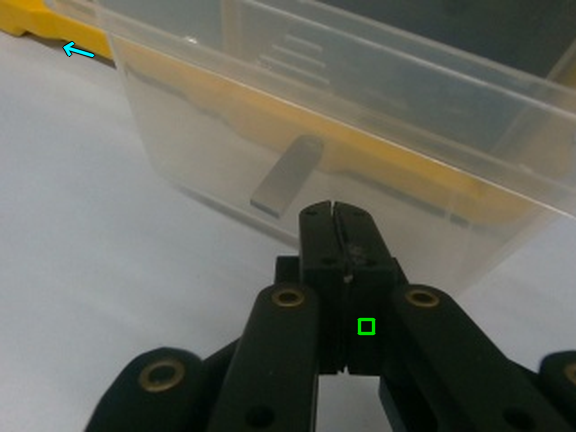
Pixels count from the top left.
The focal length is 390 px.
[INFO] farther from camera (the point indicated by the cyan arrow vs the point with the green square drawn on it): The point indicated by the cyan arrow.
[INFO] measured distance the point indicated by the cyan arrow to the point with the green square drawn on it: 0.222 m.
